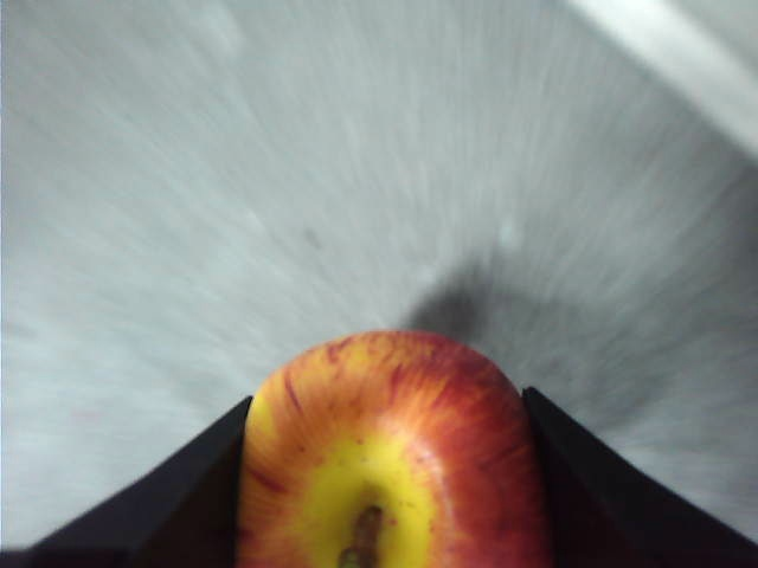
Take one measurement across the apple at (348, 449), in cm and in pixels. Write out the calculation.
Real span ≈ 5.3 cm
Endpoints: (243, 449), (534, 449)
Span in the image = 534 − 243 = 291 px
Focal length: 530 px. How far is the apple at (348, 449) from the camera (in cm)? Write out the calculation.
Depth = focal length × real span / span in the image = 530 × 5.3 / 291 = 9.7 cm
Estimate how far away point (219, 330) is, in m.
0.197
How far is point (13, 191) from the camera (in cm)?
20.9
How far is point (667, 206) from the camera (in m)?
0.173
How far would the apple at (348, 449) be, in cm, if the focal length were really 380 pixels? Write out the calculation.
Depth = focal length × real span / span in the image = 380 × 5.3 / 291 = 6.9 cm
